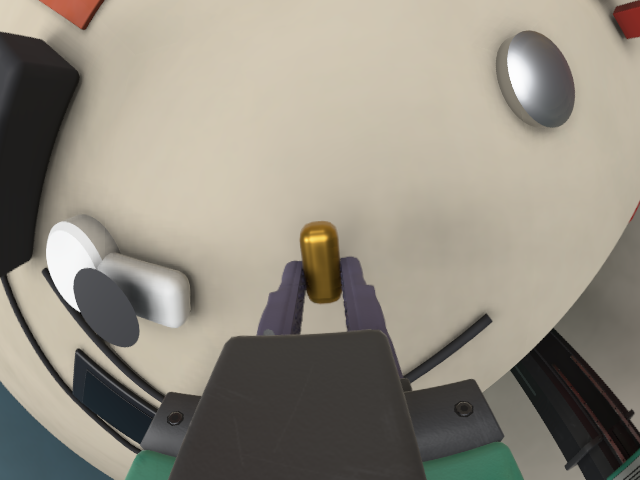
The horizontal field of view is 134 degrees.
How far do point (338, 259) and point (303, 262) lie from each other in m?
0.020

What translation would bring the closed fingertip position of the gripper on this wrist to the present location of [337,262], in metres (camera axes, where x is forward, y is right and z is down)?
(-0.015, 0.008, -0.007)

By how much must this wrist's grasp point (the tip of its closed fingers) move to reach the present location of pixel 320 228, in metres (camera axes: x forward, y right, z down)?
(-0.021, -0.002, -0.025)

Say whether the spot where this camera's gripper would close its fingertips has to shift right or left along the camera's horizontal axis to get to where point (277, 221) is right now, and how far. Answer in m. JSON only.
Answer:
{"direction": "left", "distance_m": 0.036}

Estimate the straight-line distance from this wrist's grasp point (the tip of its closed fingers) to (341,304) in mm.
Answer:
84

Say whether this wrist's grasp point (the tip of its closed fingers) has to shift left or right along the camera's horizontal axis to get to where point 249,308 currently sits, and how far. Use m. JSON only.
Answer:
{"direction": "left", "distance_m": 0.067}

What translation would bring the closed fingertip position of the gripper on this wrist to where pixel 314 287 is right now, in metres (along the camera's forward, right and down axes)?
(-0.013, -0.005, 0.008)

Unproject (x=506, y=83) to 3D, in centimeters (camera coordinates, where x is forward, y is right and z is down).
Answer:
(16.1, 15.2, -12.8)

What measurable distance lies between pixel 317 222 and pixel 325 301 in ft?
0.152

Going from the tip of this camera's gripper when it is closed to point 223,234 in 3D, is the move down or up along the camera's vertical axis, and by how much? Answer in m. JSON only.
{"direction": "up", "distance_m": 0.024}

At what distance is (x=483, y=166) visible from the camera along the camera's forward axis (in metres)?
0.197

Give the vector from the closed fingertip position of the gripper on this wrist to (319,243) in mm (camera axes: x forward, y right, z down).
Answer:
(-22, -2, -17)

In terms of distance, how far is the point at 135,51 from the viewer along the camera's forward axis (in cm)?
16.4

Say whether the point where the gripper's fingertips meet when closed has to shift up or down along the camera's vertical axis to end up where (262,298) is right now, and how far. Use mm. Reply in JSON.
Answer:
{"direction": "down", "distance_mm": 34}

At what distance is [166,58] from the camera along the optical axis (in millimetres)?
169

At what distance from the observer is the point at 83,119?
18.1 centimetres

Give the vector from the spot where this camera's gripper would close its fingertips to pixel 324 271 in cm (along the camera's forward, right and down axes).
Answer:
(-1.7, 0.1, -0.2)

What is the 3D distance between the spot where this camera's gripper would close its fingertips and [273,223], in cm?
7.0

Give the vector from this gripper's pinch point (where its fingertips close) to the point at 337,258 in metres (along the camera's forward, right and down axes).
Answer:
(-0.016, 0.008, -0.009)

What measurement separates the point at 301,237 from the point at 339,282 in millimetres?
35
